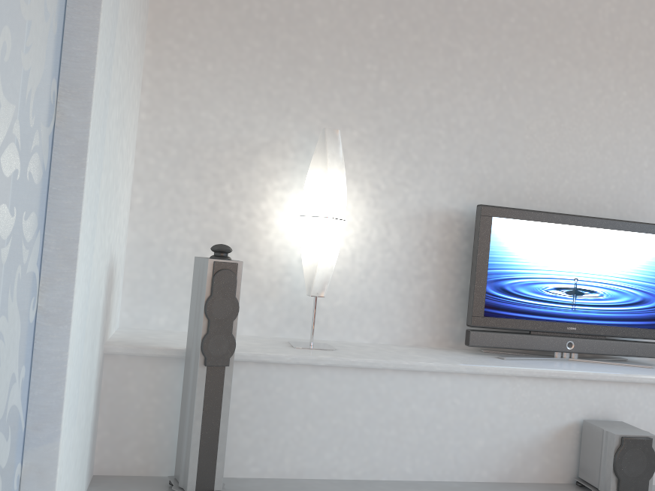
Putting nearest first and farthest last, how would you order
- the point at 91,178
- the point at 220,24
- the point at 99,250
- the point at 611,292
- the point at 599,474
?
the point at 91,178
the point at 99,250
the point at 599,474
the point at 220,24
the point at 611,292

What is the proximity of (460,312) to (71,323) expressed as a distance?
108 inches

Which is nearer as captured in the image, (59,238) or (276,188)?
(59,238)

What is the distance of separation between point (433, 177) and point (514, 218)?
1.86 ft

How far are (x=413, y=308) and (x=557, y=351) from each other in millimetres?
938

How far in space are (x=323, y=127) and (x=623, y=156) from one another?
2.09 m

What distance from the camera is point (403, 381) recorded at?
3586mm

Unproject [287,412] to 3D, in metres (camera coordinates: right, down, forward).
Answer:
(-0.21, 0.87, 3.46)

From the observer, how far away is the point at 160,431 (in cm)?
333

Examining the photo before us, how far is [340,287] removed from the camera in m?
4.13

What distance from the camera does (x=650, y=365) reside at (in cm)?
416

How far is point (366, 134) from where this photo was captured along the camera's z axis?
415 centimetres

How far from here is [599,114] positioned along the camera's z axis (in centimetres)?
448

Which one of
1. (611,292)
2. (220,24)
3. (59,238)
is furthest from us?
(611,292)

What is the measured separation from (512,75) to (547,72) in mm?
256

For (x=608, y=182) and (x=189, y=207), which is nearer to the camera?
(x=189, y=207)

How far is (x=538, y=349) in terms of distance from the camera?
4132mm

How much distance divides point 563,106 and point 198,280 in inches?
109

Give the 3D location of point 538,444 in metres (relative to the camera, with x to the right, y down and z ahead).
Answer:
(1.19, 1.12, 3.75)

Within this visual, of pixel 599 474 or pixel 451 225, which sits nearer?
pixel 599 474

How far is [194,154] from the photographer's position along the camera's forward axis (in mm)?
3946

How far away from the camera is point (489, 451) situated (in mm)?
3688

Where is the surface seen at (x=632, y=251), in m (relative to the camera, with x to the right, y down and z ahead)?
(1.96, 0.04, 4.26)
